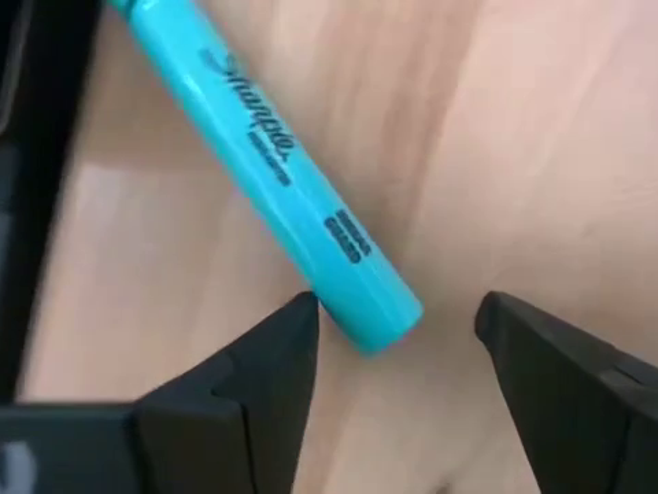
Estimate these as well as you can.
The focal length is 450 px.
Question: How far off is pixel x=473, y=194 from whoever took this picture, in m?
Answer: 0.103 metres

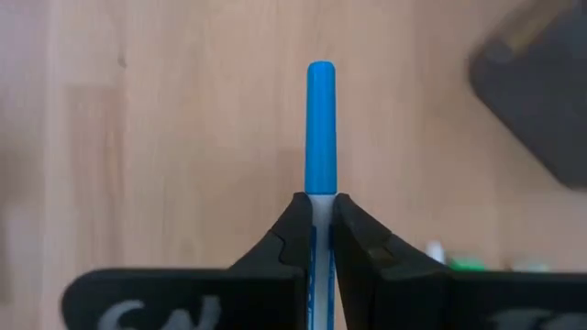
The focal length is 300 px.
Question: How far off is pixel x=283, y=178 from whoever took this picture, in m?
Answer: 0.186 metres

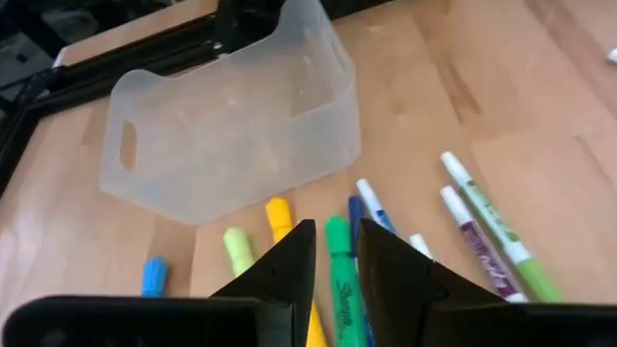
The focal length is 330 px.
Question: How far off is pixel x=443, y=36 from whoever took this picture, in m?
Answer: 0.299 metres

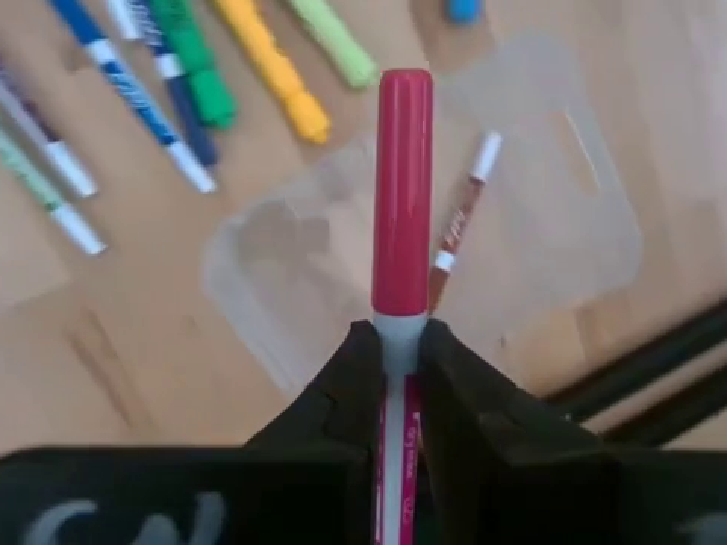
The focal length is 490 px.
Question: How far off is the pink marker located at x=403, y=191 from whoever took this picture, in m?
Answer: 0.095 metres

